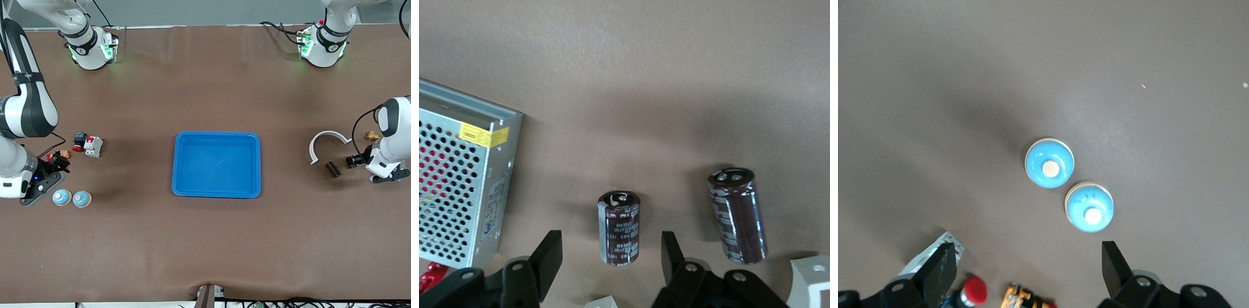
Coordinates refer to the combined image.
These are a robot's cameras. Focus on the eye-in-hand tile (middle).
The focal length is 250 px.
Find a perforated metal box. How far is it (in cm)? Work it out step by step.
Position in the image: (459, 193)
Edges: (439, 263), (471, 96)
Apparent span = √((471 - 439)² + (263 - 96)²) = 170 px
Physical span ≈ 11.9 cm
Depth = focal length · physical span / apparent span = 250 · 11.9 / 170 = 17.5 cm
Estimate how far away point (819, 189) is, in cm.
17.7
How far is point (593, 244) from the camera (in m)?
0.205
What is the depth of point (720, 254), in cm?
19.9
